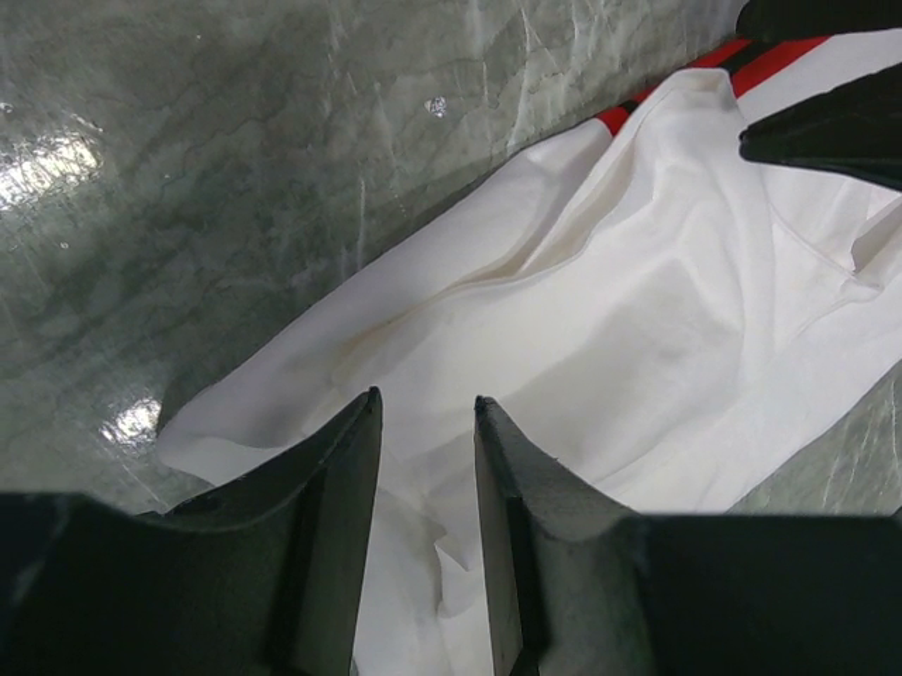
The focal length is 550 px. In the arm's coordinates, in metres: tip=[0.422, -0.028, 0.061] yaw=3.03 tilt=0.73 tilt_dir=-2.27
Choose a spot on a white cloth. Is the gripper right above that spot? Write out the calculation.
White cloth: at (668, 303)
Spot straight below the gripper: (387, 370)
Gap right in the picture ≈ 0.122 m
Gap up in the picture ≈ 0.011 m
Picture right, in the arm's axes = (cos(yaw), sin(yaw)) = (cos(3.03), sin(3.03)) = (-0.994, 0.111)
Picture up, in the arm's axes = (-sin(yaw), cos(yaw)) = (-0.111, -0.994)
Move = gap right × picture right + gap up × picture up = 0.122 × (-0.994, 0.111) + 0.011 × (-0.111, -0.994) = (-0.122, 0.003) m
Goal = tip + move = (0.422, -0.028) + (-0.122, 0.003) = (0.300, -0.025) m
Length of the move = √((-0.122)² + 0.003²) = 0.122 m
Lined up (within 0.02 m)? 0.122 ≥ 0.02, so no
